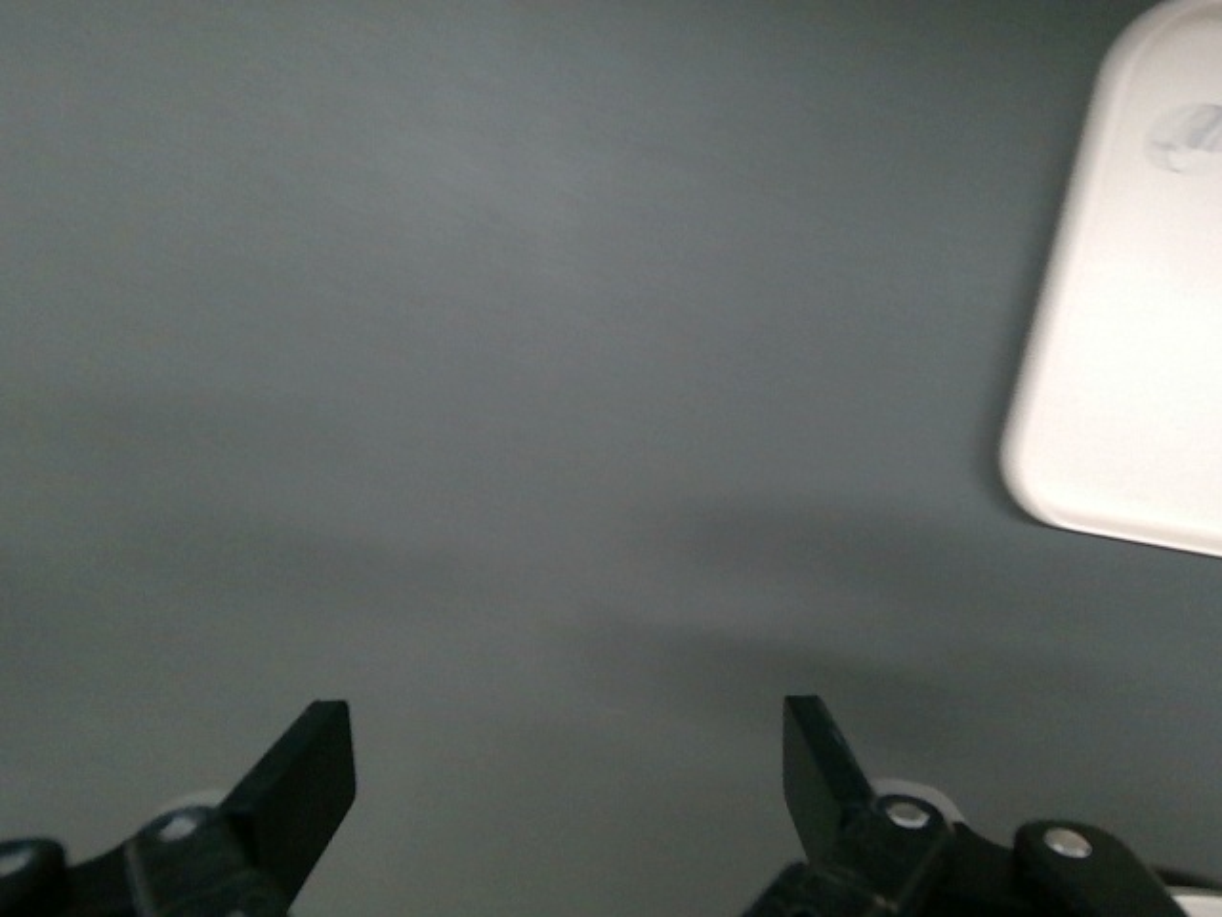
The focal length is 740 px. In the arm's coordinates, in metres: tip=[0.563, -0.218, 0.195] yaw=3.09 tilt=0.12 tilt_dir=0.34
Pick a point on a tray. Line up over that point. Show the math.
Tray: pixel (1137, 325)
Spot straight below the gripper: (644, 535)
Error right in the image ≈ 0.221 m
Error up in the image ≈ 0.097 m
Image right, in the arm's axes = (cos(yaw), sin(yaw)) = (cos(3.09), sin(3.09)) = (-0.999, 0.052)
Image up, in the arm's axes = (-sin(yaw), cos(yaw)) = (-0.052, -0.999)
Move = error right * image right + error up * image up = 0.221 * (-0.999, 0.052) + 0.097 * (-0.052, -0.999) = (-0.226, -0.085) m
Goal = tip + move = (0.563, -0.218) + (-0.226, -0.085) = (0.337, -0.303) m
Length of the move = sqrt((-0.226)^2 + (-0.085)^2) = 0.241 m
Lined up before the move (within 0.02 m)? 0.241 >= 0.02, so no
